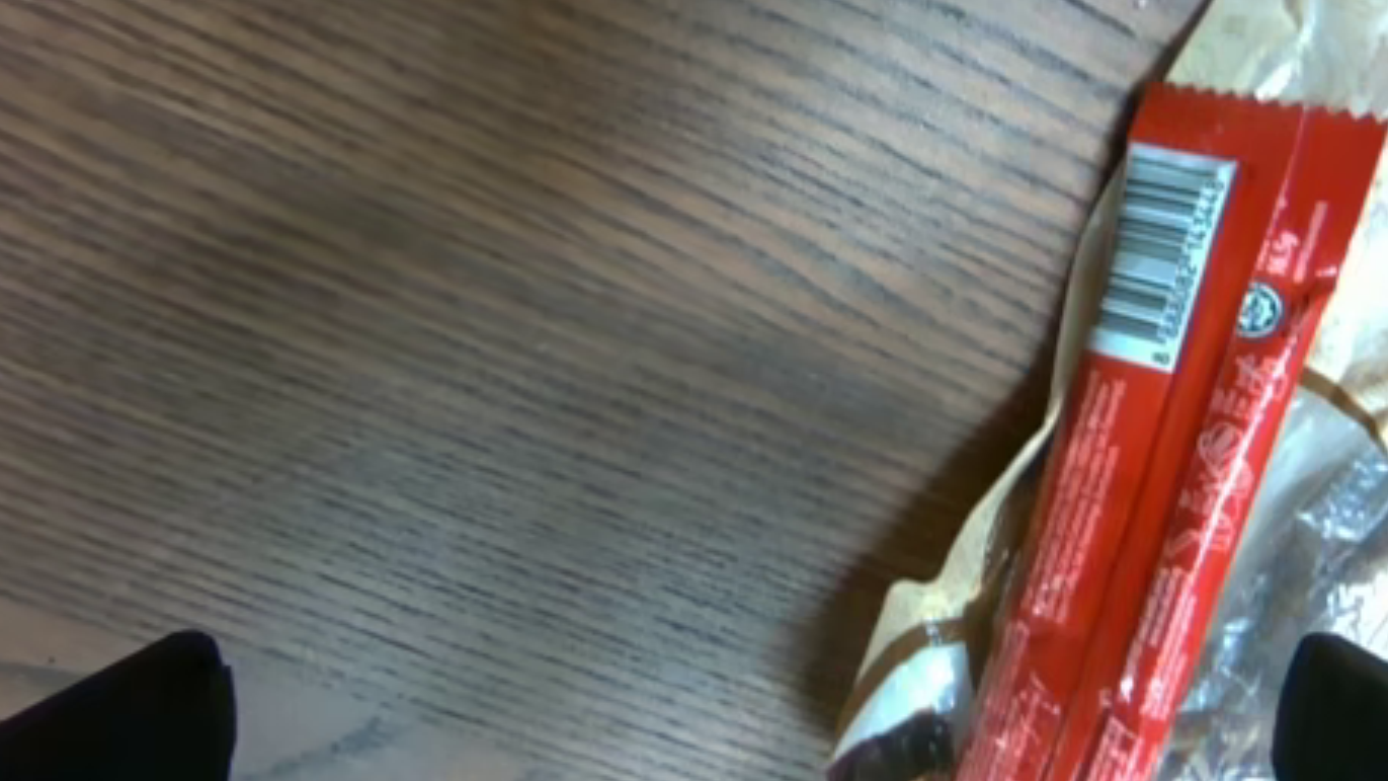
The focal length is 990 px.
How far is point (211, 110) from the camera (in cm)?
15.0
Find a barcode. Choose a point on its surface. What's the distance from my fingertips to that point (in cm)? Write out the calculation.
Where the fingertips would meet: at (731, 690), depth ~ 9.5 cm
Barcode: at (1173, 183), depth ~ 14.8 cm
Forward = object depth - fingertip depth = 14.8 - 9.5 = 5.3 cm
Right of the fingertips ~ 6.6 cm
Down from the fingertips ~ -5.7 cm
Total distance = sqrt(forward**2 + right**2 + down**2) = sqrt(5.3**2 + 6.6**2 + (-5.7)**2) = 10.2 cm
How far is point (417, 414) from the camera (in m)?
0.164
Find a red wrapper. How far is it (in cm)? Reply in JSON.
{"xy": [1246, 174], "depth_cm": 14.3}
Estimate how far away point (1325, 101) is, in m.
0.143
